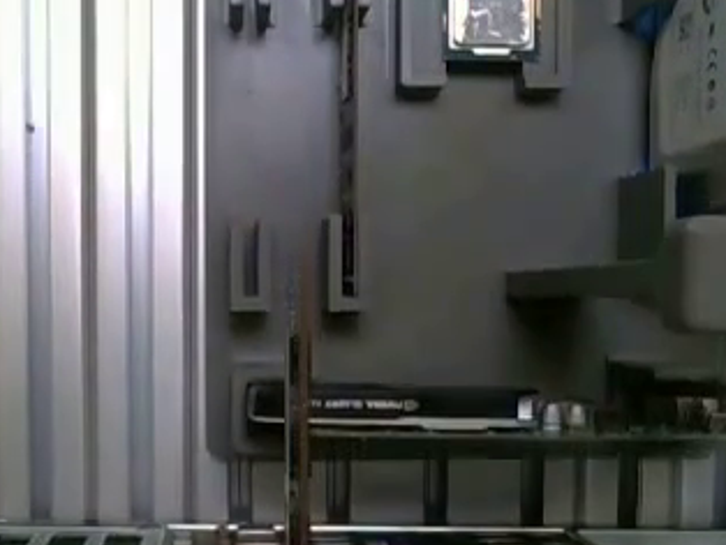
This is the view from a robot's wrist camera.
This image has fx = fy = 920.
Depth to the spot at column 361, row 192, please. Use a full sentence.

Measured from the camera, the spot at column 361, row 192 is 14 inches away.

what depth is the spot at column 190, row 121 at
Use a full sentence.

The distance between the camera and the spot at column 190, row 121 comes out to 14 inches.

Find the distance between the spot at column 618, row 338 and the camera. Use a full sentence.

In this image, the depth of the spot at column 618, row 338 is roughly 15 inches.

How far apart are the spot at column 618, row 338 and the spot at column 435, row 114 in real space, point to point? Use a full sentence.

The straight-line distance between the spot at column 618, row 338 and the spot at column 435, row 114 is 4 inches.

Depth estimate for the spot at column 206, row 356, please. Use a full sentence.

The depth at the spot at column 206, row 356 is 14 inches.

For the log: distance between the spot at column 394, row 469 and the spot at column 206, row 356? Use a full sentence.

From the spot at column 394, row 469 to the spot at column 206, row 356 it is 3 inches.

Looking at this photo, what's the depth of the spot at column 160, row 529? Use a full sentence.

The depth of the spot at column 160, row 529 is 13 inches.

